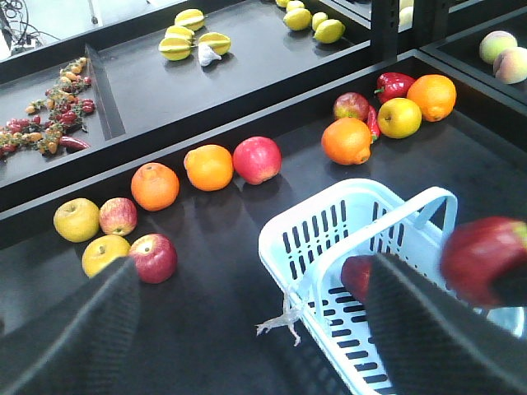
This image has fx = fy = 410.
Query: Give the 3D coordinates of the bright red apple relative to the camera origin, in inches, with the axis convention x forward, y right, z up.
Result: (29.8, 0.2, 1.7)
Query: From the gripper camera's point of view, where exactly is the handle? Please answer with x, y, z in inches using the axes x forward, y right, z up.
Result: (15.9, 6.8, -0.8)
